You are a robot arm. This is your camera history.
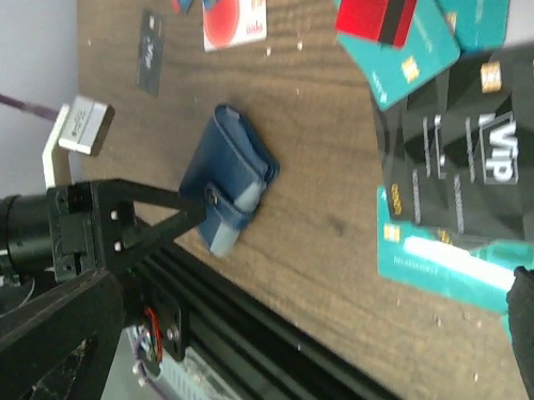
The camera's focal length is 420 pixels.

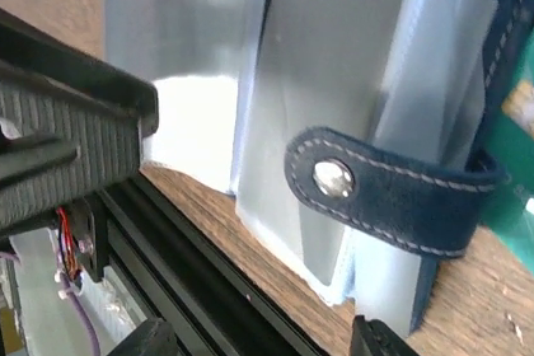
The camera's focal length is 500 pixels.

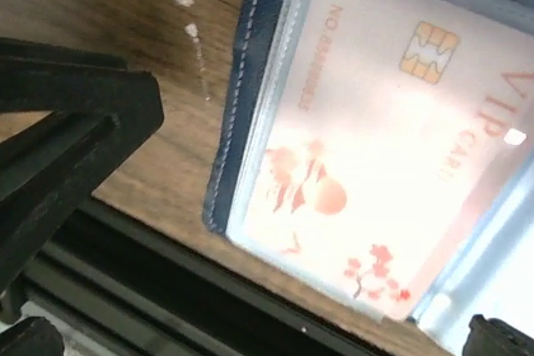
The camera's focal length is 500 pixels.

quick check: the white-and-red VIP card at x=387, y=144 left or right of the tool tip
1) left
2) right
2) right
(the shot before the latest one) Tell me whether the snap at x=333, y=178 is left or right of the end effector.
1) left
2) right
2) right
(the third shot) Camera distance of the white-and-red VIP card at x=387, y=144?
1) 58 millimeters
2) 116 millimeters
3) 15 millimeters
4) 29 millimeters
2) 116 millimeters
